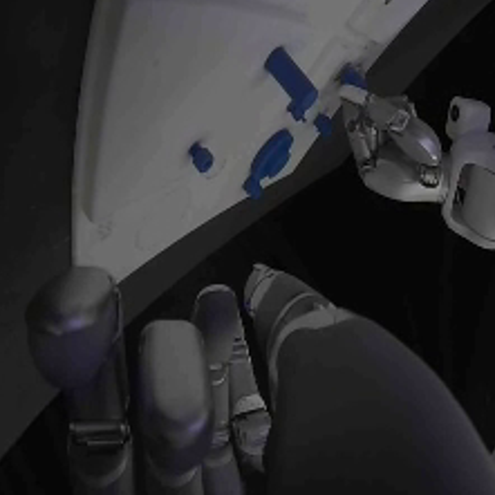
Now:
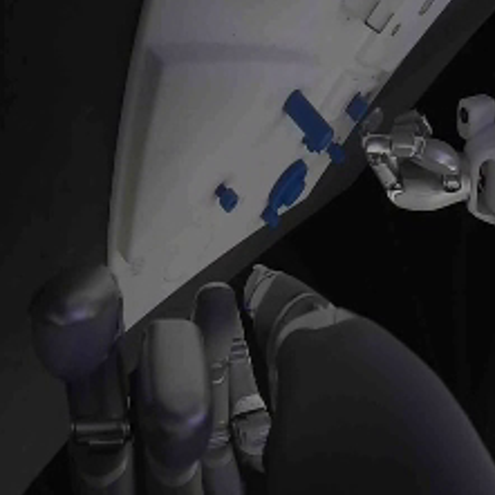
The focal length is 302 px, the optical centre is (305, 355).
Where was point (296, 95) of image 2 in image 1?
[280, 52]
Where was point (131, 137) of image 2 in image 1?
[95, 83]
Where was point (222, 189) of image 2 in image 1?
[197, 148]
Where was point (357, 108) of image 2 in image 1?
[346, 79]
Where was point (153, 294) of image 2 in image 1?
[124, 261]
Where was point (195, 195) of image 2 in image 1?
[168, 153]
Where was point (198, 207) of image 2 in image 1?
[170, 166]
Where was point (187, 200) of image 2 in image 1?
[157, 157]
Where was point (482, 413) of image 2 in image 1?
[464, 402]
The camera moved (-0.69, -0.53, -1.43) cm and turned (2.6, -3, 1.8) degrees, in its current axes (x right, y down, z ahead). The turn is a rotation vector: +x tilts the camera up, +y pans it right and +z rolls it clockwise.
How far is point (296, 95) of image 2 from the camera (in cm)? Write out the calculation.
Match in image 1: (280, 52)
Lens distortion: too large to triangulate
Depth ≈ 17.8 cm
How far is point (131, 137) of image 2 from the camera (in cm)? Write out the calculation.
Match in image 1: (95, 83)
Lens distortion: too large to triangulate
Depth ≈ 11.7 cm
